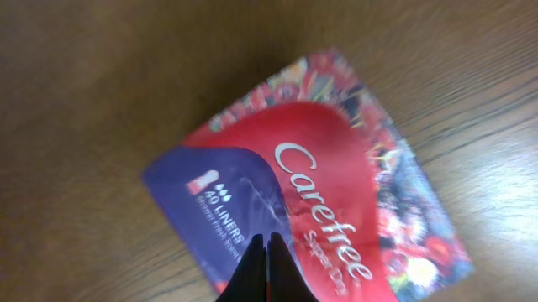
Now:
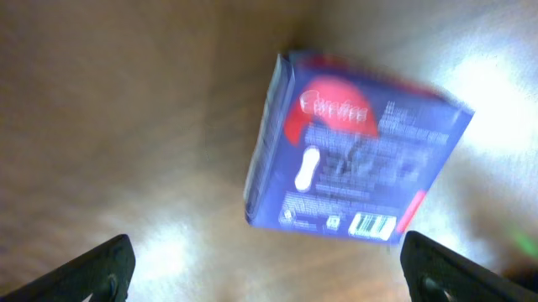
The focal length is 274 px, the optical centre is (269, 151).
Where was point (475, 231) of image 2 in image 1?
out of view
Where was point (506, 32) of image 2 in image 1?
[481, 143]
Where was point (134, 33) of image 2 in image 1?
[86, 177]
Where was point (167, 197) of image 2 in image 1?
out of view
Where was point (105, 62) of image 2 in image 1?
[59, 206]
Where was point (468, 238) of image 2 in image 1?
out of view
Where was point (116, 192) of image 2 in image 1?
out of view
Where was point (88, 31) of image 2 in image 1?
[47, 179]
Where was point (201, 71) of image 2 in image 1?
[147, 210]
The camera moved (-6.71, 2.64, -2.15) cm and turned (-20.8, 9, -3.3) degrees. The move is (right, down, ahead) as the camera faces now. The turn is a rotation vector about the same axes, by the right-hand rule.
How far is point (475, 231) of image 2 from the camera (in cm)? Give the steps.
Same point in image 1: out of view, so can't triangulate
Depth ≈ 29.1 cm
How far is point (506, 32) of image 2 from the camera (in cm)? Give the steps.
Same point in image 1: (481, 143)
Lens distortion: small
Corrected for the turn = (481, 143) rotated by (20.8, -9, 3.3) degrees = (433, 55)
Disparity in x = 433 - 506 = -73 px
Pixels from centre = 433 - 269 = 164 px
Depth = (focal length * move right - pixels from centre * move ahead) / disparity = (274 * (-6.71) - 164 * (-2.15)) / (-73) = (-1838.54 - (-352.6)) / (-73) = -1485.94 / (-73) = 20.4 cm
